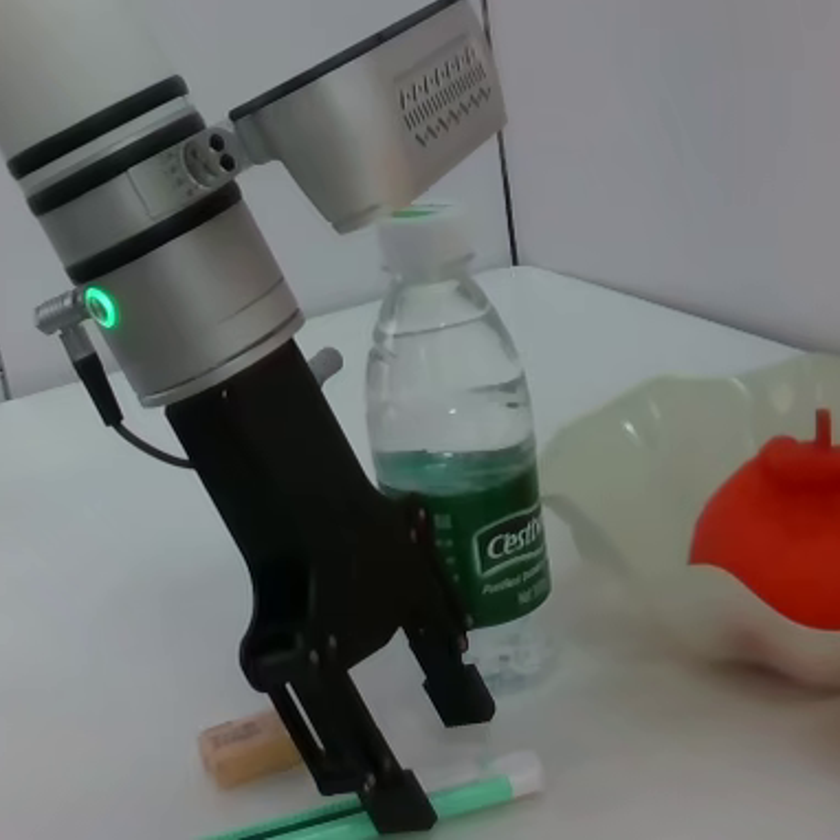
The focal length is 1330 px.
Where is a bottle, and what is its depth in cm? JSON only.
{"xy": [458, 445], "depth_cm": 46.1}
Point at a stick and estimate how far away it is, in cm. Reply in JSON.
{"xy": [462, 792], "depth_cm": 42.5}
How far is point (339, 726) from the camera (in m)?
0.389
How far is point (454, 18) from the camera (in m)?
0.390
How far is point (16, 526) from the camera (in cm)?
70.4
